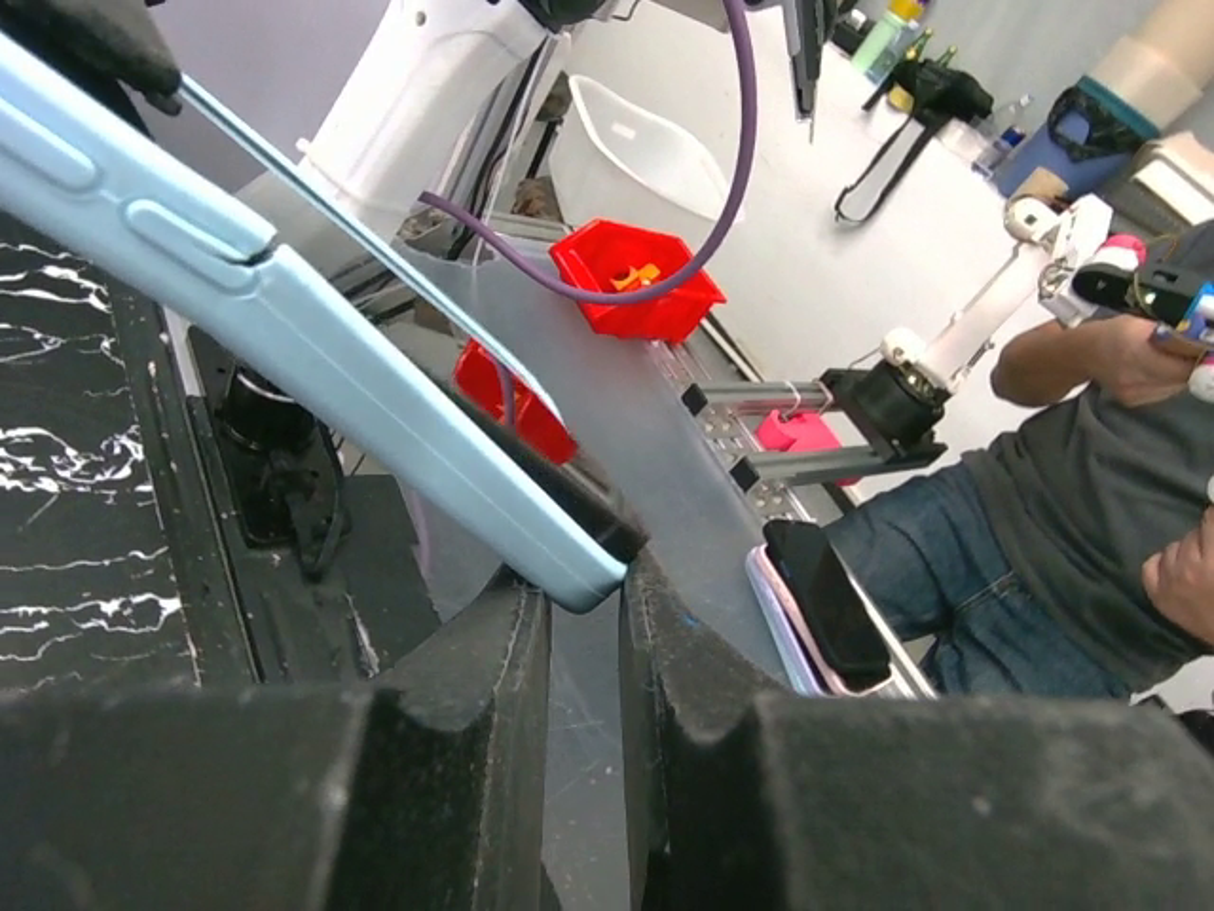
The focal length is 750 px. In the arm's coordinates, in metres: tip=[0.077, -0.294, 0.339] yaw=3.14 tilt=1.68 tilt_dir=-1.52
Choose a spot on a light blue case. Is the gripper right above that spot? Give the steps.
Light blue case: pixel (82, 179)
Going straight down, the gripper lands: below the picture
Offset right in the picture ≈ -0.081 m
Offset up in the picture ≈ -0.027 m (measured parallel to the ground, though from here the point appears above the landing spot)
Picture right, in the arm's axes = (cos(yaw), sin(yaw)) = (cos(3.14), sin(3.14)) = (-1.000, 0.002)
Picture up, in the arm's axes = (-sin(yaw), cos(yaw)) = (-0.002, -1.000)
Move = offset right · picture right + offset up · picture up = -0.081 · (-1.000, 0.002) + (-0.027) · (-0.002, -1.000) = (0.081, 0.027) m
Target = tip + move = (0.077, -0.294) + (0.081, 0.027) = (0.158, -0.267) m
Length of the move = √(0.081² + 0.027²) = 0.085 m
Lined up (within 0.02 m)? 0.085 ≥ 0.02, so no
